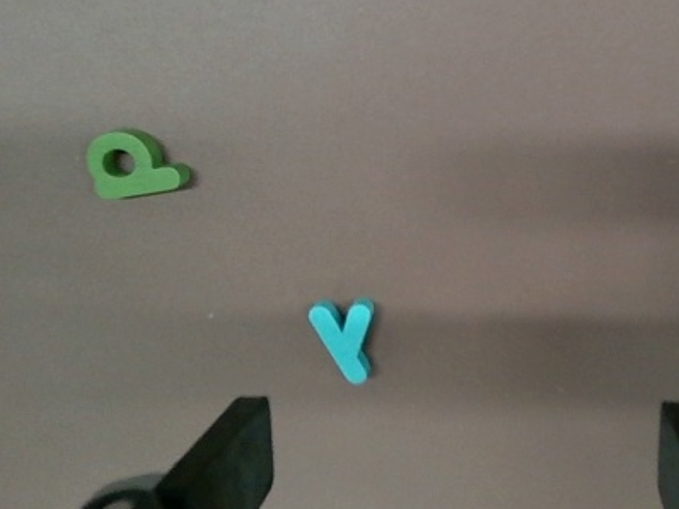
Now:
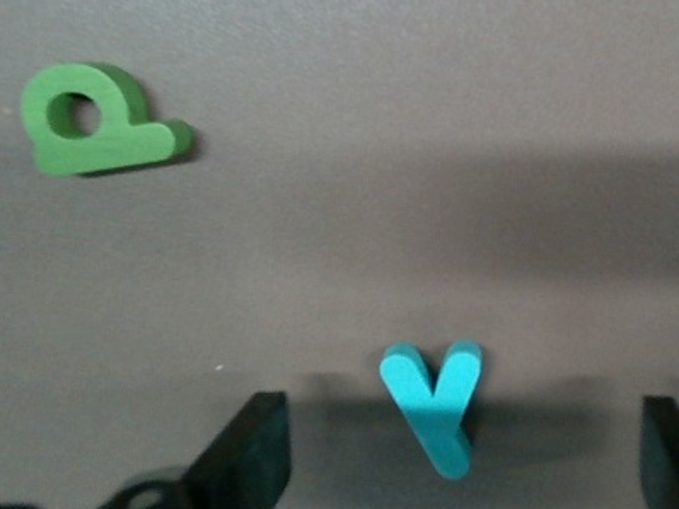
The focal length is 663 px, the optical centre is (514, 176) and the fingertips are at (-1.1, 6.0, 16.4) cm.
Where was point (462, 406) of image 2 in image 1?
[360, 339]
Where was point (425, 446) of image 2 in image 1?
[338, 362]
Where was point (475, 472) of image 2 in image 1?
[371, 377]
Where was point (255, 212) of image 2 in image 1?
[231, 218]
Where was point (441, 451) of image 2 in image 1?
[348, 366]
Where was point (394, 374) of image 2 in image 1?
[317, 319]
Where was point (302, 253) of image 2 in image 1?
[261, 243]
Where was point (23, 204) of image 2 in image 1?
[87, 213]
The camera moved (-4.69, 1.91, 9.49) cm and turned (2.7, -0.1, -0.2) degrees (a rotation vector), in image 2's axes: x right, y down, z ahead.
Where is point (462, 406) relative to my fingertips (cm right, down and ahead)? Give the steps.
Same point in image 1: (360, 339)
Lens distortion: small
Without the rotation = (360, 339) rotated by (-2.7, 0.1, 0.2) degrees = (359, 372)
Disparity in x = 359 − 462 = -103 px
Pixels from centre = 359 − 514 = -155 px
Depth = (focal length × move right − pixels from centre × move ahead) ÷ disparity = (663 × (-4.69) − (-155) × 9.49) ÷ (-103) = (-3109.47 − (-1470.95)) ÷ (-103) = -1638.52 ÷ (-103) = 15.9 cm
Right of the camera = (x − centre x) × depth ÷ focal length = (462 − 514) × 15.9 ÷ 663 = -1.2 cm
Down from the camera = (y − centre y) × depth ÷ focal length = (406 − 176) × 15.9 ÷ 663 = 5.5 cm
Offset = (right, down, depth) − fingertips = (-1.2, 5.5, 15.9) − (-1.1, 6.0, 16.4) = (-0.1, -0.5, -0.5) cm
Would closing now pinch that exact spot? yes
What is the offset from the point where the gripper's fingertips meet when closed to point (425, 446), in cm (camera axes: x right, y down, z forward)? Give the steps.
Same point in image 1: (338, 362)
Lens distortion: small
Without the rotation = (338, 362) rotated by (-2.7, 0.1, 0.2) degrees = (336, 395)
Disparity in x = 336 − 425 = -89 px
Pixels from centre = 336 − 514 = -178 px
Depth = (focal length × move right − pixels from centre × move ahead) ÷ disparity = (663 × (-4.69) − (-178) × 9.49) ÷ (-89) = (-3109.47 − (-1689.22)) ÷ (-89) = -1420.25 ÷ (-89) = 16.0 cm
Right of the camera = (x − centre x) × depth ÷ focal length = (425 − 514) × 16.0 ÷ 663 = -2.1 cm
Down from the camera = (y − centre y) × depth ÷ focal length = (446 − 176) × 16.0 ÷ 663 = 6.5 cm
Offset = (right, down, depth) − fingertips = (-2.1, 6.5, 16.0) − (-1.1, 6.0, 16.4) = (-1.0, 0.5, -0.4) cm
Would closing now pinch that exact spot? yes
